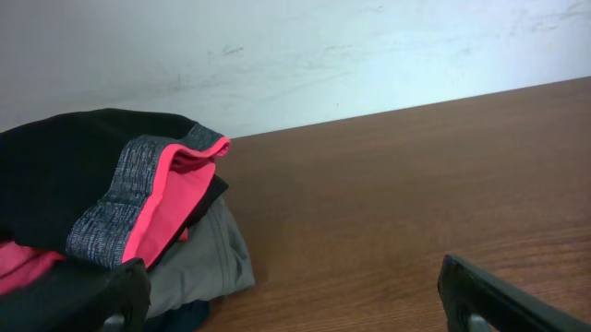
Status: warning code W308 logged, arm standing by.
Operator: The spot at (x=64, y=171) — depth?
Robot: 228 mm
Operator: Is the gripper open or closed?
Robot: The gripper is open.
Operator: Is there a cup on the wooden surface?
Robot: No, there isn't
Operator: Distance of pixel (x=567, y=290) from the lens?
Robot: 249 mm
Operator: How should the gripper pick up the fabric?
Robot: Pinch a raised fold gently
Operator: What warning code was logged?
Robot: W308
